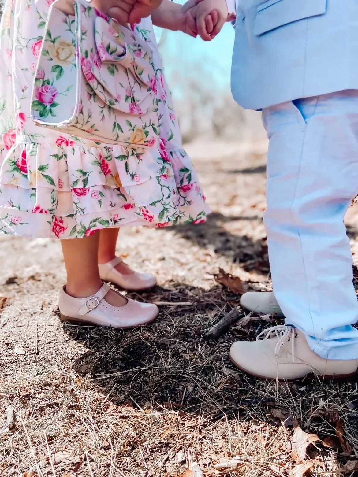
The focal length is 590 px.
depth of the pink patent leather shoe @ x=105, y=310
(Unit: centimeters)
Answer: About 95.4cm
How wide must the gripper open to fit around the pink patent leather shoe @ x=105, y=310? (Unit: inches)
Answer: About 2.6in
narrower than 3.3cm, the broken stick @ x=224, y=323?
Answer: Yes
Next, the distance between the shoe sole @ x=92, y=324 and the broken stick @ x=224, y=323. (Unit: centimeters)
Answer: About 21.4cm
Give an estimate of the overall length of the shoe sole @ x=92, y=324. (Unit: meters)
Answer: About 0.153m
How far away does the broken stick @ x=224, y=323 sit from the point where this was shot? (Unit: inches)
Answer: About 37.0in
